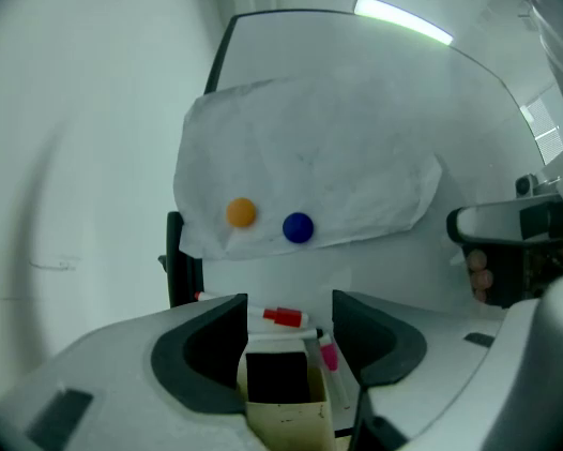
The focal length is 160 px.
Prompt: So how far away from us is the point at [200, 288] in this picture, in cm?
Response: Maybe 15.9 centimetres.

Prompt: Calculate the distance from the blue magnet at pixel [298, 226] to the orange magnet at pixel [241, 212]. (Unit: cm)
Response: My estimate is 5.7 centimetres.

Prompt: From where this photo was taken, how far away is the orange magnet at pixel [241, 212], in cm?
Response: Approximately 15.8 centimetres.

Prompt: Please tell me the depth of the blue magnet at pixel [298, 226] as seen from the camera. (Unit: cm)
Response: The blue magnet at pixel [298, 226] sits about 15.0 centimetres away.

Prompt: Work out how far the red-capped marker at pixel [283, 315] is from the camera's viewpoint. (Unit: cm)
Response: 14.2 centimetres or so.

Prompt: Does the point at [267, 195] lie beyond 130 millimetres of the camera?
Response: Yep.

